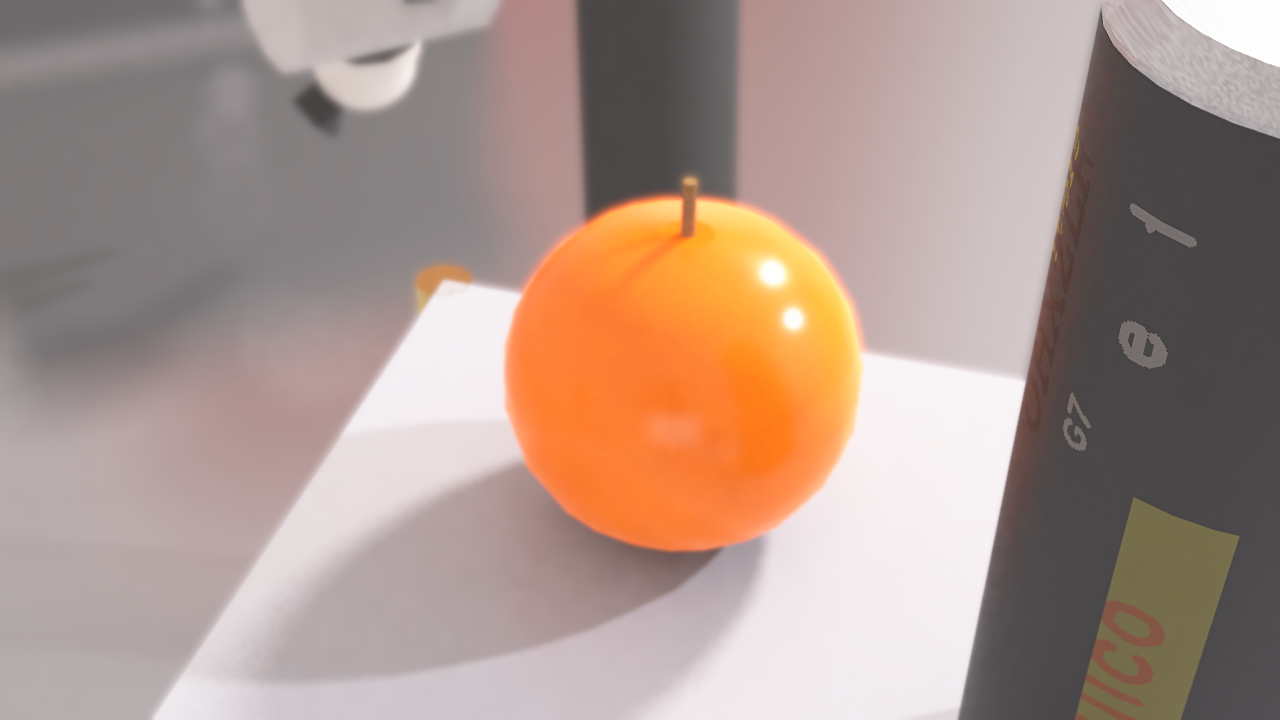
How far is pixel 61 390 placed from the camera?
3.605ft

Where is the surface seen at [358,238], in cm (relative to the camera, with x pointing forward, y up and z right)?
(125.6, 9.3, -21.5)

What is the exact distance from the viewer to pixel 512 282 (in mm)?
1211

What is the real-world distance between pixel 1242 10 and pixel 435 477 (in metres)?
0.18

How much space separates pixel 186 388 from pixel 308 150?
32.4 cm

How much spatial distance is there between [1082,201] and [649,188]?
1.824 feet

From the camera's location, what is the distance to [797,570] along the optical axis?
0.956 ft

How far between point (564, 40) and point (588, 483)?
1308 mm

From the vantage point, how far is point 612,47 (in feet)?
2.30

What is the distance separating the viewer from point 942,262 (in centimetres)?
124.4

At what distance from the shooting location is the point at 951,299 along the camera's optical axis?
1204mm

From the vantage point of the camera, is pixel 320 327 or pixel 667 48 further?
pixel 320 327

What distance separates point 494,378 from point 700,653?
3.34 inches

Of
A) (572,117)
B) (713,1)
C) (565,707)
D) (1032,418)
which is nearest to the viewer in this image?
(1032,418)

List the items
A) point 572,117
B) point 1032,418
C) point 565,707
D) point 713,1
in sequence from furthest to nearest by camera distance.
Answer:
1. point 572,117
2. point 713,1
3. point 565,707
4. point 1032,418

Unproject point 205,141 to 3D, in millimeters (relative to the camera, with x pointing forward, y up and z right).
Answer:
(1371, 183, -363)

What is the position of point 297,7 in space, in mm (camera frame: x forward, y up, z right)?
(745, 160, -156)

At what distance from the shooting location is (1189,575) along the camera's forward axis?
18.6cm

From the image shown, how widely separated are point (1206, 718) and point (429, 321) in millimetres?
197

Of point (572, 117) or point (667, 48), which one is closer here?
point (667, 48)

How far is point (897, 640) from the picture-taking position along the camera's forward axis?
0.912ft

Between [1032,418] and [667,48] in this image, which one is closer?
[1032,418]

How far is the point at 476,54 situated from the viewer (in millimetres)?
1509
